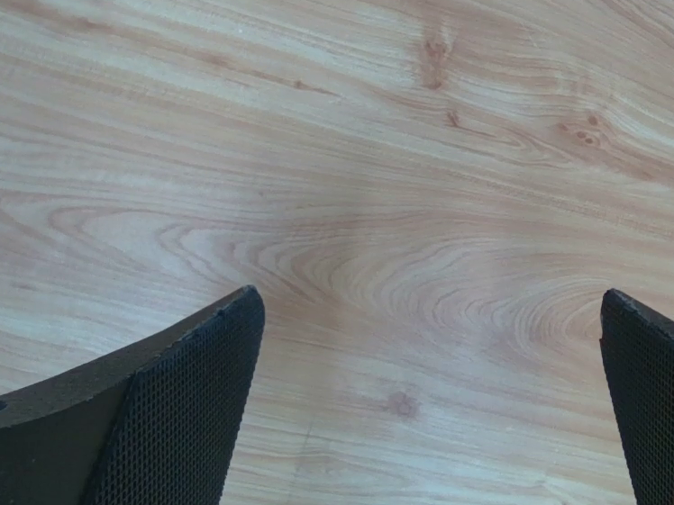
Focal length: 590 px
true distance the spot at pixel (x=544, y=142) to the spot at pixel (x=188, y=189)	17.5 cm
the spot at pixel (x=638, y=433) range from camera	11.4 cm
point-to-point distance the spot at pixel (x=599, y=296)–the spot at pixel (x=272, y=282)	16.7 cm
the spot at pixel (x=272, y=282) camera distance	27.4 cm
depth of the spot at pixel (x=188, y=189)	27.1 cm
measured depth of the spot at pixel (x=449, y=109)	28.5 cm
